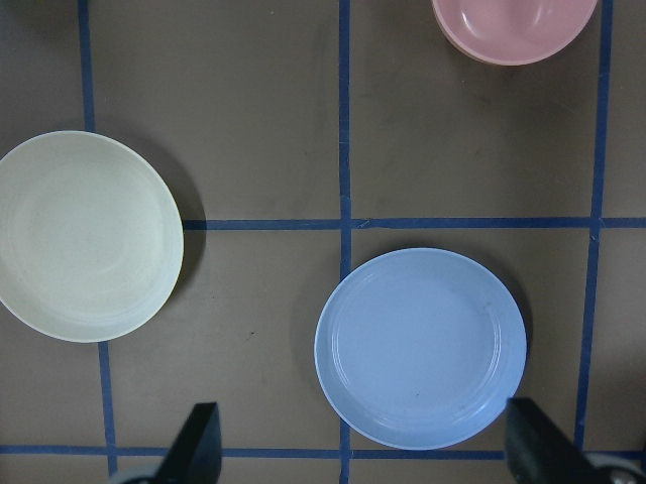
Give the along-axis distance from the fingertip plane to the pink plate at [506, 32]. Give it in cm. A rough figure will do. 28 cm.
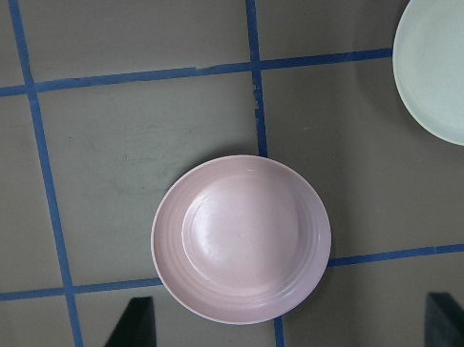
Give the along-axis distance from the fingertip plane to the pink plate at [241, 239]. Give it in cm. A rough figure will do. 35 cm.
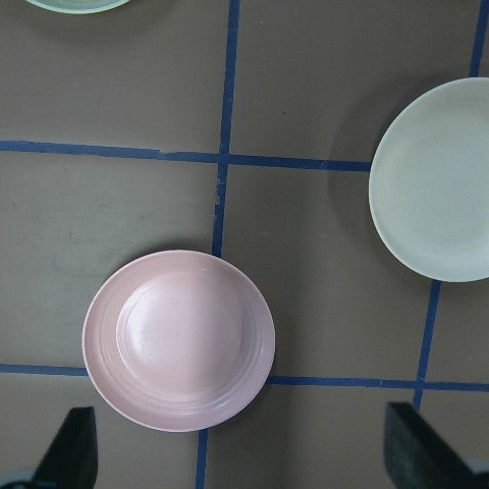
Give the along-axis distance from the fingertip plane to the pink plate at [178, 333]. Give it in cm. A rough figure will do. 35 cm.
